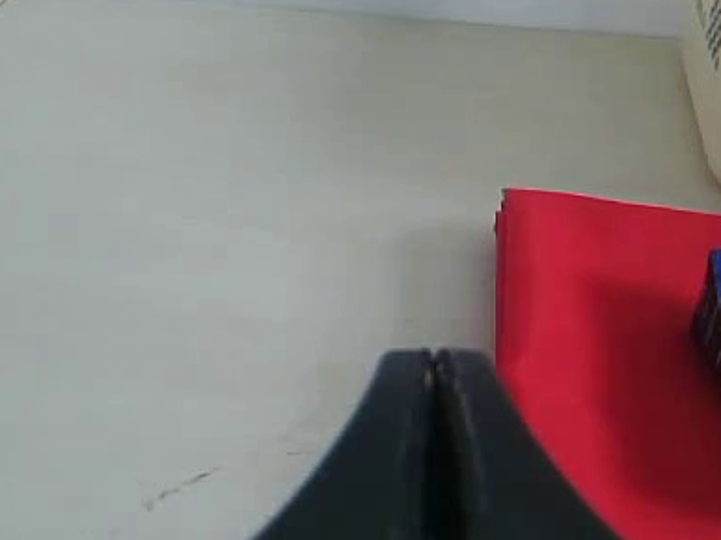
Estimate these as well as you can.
Q: Point (38, 282) is how far from the camera? I need it in inches.
A: 17.1 in or so.
Q: What's the range from the camera to the bare table located at (120, 233)? I need it in inches.
A: It's about 18.2 in away.
Q: Point (476, 25) — depth? I need it in inches.
A: Looks like 26.2 in.
Q: I want to know how far the bare table located at (120, 233) is from point (235, 498). I need it in inches.
A: My estimate is 6.8 in.
Q: Guess how far point (235, 498) is from the lens. I need it in inches.
A: Roughly 13.5 in from the viewpoint.
Q: Next: point (108, 79) or point (710, 282), which is closer to the camera?
A: It's point (710, 282).
Q: camera to point (73, 8) distance pls
I need it in inches.
A: 26.6 in from the camera.
